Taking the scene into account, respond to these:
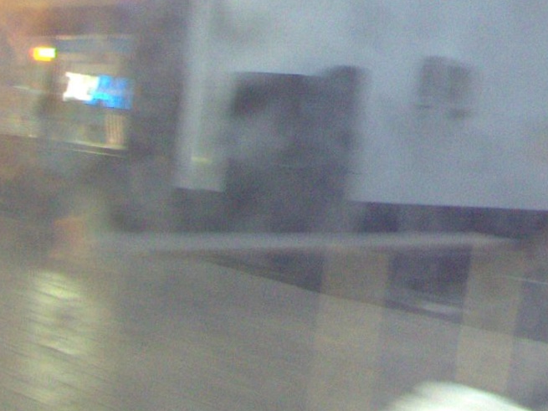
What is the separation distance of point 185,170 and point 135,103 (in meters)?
1.17

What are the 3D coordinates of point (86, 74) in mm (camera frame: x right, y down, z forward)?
(-2227, -1562, 10909)

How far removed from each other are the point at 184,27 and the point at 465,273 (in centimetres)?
581

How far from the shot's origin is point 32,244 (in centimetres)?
926

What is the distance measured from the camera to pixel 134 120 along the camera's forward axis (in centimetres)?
987

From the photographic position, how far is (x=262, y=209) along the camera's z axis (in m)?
9.14

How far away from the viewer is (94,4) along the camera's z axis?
1052 cm

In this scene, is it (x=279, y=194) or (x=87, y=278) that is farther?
(x=279, y=194)

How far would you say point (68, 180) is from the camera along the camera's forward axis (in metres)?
10.7

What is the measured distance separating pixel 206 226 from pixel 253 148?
0.95 meters

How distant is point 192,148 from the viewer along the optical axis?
9184 millimetres

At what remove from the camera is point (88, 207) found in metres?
10.2

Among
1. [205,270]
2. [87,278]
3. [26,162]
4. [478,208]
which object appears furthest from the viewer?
[478,208]

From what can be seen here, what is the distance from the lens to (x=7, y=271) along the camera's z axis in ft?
26.0

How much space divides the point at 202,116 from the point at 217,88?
1.08 ft

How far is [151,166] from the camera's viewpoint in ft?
31.4

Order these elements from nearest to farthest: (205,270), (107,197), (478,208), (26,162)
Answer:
1. (205,270)
2. (107,197)
3. (26,162)
4. (478,208)

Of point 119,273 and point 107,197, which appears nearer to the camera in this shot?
point 119,273

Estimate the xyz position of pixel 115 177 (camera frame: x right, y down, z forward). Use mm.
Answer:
(-1727, -314, 9993)

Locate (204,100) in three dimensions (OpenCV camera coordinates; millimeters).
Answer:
(-701, -1084, 9200)

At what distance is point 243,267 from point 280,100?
5.85 feet

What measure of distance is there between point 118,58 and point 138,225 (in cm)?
198

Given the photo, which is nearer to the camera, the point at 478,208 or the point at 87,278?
the point at 87,278
